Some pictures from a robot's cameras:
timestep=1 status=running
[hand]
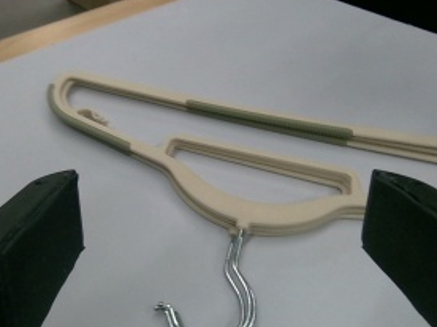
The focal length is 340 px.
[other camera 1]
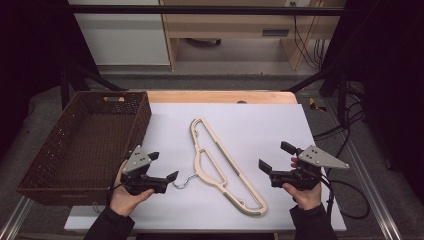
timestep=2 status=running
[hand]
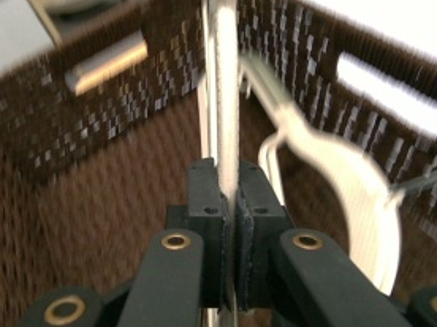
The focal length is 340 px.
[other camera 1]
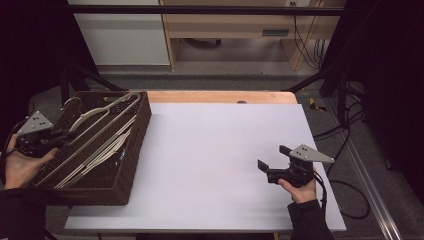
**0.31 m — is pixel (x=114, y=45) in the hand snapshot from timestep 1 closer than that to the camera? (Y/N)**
N

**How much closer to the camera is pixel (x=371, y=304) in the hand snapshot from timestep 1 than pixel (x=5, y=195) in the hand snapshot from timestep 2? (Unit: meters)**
0.033

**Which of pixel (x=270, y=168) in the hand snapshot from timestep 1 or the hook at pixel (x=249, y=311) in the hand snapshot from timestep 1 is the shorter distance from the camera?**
hook at pixel (x=249, y=311) in the hand snapshot from timestep 1

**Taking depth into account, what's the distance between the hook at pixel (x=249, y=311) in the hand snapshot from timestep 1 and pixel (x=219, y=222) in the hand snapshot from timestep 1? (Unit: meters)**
0.065

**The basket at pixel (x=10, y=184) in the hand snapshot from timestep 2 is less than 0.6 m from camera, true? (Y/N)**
Y

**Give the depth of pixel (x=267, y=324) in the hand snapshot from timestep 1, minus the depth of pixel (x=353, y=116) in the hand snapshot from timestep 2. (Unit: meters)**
-0.059

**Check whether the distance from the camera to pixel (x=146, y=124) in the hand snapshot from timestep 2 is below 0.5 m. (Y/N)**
Y

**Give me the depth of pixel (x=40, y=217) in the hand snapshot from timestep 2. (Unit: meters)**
0.305

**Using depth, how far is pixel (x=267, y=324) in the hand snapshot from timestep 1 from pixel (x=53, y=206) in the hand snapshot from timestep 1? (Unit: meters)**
0.166

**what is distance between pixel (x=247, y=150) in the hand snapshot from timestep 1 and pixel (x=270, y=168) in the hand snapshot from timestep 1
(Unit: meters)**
0.023

